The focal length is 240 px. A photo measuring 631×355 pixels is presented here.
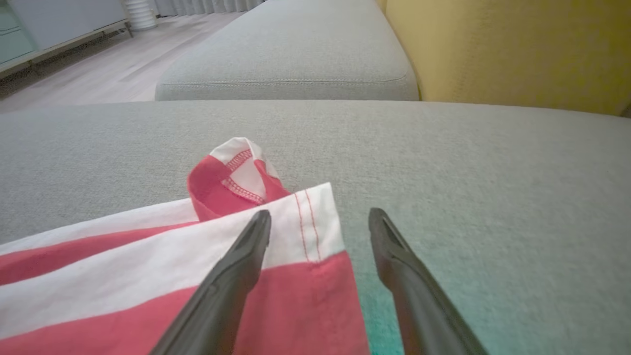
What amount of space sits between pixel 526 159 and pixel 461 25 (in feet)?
0.925

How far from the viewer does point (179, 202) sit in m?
0.156

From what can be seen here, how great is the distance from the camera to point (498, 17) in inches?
12.21

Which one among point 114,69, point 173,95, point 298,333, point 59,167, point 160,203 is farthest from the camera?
point 114,69

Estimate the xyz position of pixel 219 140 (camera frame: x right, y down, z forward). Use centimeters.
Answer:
(-8.9, -5.3, 22.5)

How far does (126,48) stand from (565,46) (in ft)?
9.549

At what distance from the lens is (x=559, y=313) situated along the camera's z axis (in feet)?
0.362

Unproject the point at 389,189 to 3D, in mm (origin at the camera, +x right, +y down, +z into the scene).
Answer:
(51, -6, 169)

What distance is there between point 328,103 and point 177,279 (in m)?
0.246

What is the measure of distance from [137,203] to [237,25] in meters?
0.710

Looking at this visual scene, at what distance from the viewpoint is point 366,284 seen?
123 mm

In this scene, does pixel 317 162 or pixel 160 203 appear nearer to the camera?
pixel 160 203

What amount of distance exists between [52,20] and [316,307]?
2864 millimetres

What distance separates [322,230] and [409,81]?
18.24 inches

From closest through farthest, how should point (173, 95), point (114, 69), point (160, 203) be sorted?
point (160, 203) → point (173, 95) → point (114, 69)

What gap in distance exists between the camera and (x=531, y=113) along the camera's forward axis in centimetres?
25.6

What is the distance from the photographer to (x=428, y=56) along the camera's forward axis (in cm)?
46.2

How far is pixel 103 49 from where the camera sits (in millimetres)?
2145

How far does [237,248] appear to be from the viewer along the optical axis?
84 millimetres

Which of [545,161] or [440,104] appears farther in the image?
[440,104]

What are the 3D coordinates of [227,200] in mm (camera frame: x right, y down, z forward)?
(-50, 2, 137)

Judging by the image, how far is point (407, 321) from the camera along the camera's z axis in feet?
0.220

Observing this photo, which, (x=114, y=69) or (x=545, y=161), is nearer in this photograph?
(x=545, y=161)
